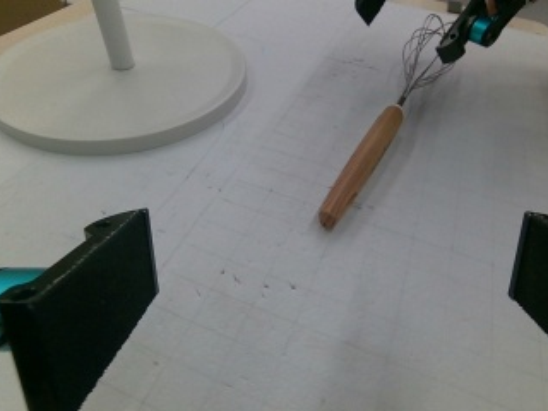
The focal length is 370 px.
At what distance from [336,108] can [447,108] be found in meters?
0.10

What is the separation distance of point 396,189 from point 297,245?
87 mm

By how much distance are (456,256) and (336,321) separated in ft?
0.29

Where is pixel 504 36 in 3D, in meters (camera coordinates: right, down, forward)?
(0.285, -0.209, 0.440)

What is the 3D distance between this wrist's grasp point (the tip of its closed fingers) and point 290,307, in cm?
9.2

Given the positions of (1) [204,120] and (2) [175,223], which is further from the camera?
(1) [204,120]

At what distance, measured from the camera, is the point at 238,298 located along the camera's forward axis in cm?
19.5

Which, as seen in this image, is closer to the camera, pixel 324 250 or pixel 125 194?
pixel 324 250

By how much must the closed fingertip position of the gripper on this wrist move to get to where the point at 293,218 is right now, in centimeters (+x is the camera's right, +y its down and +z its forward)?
(-0.4, 0.1, 12.0)

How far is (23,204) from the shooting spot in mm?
233

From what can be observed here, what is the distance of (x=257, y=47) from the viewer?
15.21 inches

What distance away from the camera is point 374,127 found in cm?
26.7

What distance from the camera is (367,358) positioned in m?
0.17

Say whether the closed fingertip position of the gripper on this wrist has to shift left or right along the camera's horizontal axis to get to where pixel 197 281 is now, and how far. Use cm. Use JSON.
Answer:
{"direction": "left", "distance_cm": 5.7}

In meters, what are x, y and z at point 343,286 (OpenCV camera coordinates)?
(0.038, 0.044, 0.201)

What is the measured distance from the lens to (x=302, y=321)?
18.8 centimetres

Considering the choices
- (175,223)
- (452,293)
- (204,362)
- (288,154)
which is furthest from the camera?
(288,154)

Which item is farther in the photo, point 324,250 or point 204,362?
point 324,250

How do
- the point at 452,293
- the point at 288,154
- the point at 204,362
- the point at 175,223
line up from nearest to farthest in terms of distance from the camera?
the point at 204,362 → the point at 452,293 → the point at 175,223 → the point at 288,154

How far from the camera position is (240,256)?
213 mm

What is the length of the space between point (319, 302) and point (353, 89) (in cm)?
22.0

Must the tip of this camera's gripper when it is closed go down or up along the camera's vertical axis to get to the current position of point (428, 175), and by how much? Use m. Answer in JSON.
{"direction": "up", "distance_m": 0.029}

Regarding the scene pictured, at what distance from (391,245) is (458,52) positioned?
13.8cm

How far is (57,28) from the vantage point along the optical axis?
0.37 metres

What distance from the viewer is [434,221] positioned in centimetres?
23.5

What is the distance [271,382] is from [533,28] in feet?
1.94

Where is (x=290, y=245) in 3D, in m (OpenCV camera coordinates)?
(0.010, 0.024, 0.219)
